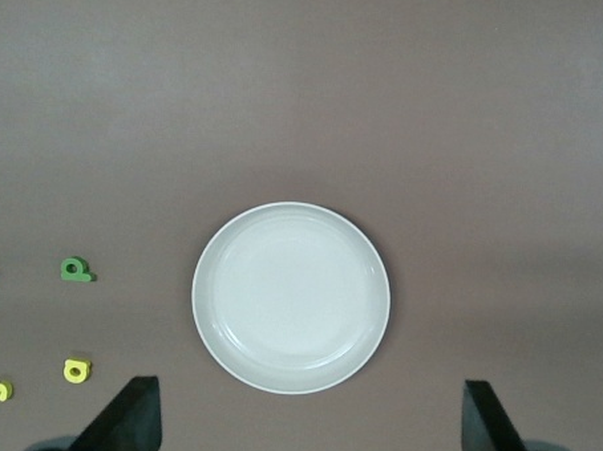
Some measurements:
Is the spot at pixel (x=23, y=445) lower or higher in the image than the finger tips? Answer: lower
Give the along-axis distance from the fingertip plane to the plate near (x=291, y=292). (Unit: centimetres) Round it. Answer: 36 cm
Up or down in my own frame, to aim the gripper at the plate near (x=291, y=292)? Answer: down
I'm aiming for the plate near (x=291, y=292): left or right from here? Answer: left
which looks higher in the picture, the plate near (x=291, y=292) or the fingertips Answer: the plate near (x=291, y=292)
